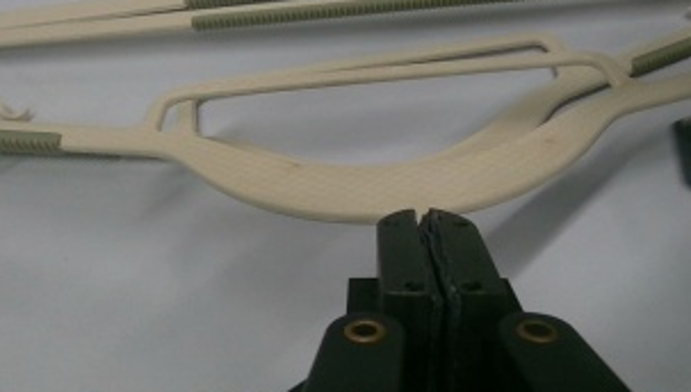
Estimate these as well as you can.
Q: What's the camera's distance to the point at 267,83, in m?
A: 0.201 m or so.
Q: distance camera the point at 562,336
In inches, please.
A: Estimated at 2.7 in.
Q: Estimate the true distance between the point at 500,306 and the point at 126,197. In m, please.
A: Looks like 0.149 m.
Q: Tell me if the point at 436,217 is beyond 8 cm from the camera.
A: Yes
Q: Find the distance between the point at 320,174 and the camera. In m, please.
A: Maybe 0.127 m.
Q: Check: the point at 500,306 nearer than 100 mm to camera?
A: Yes
